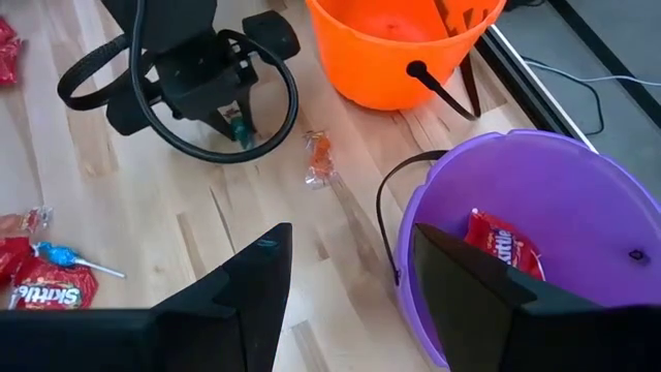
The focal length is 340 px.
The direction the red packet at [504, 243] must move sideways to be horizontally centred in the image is left.
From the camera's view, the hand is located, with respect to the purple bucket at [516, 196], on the left.
